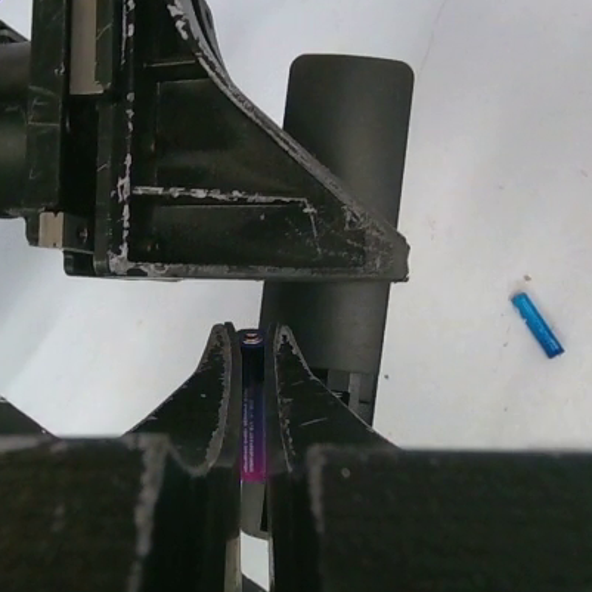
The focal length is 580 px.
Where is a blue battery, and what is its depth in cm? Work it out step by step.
Pixel: (527, 309)
Opposite edges: (517, 294), (557, 355)
Size in pixels = sqrt((557 - 517)**2 + (355 - 294)**2) = 73 px
Real size ~ 4.3 cm
Depth = focal length * real size / size in pixels = 580 * 4.3 / 73 = 34.2 cm
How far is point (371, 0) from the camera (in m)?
0.48
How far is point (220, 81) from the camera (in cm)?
16.4
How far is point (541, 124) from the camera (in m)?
0.41
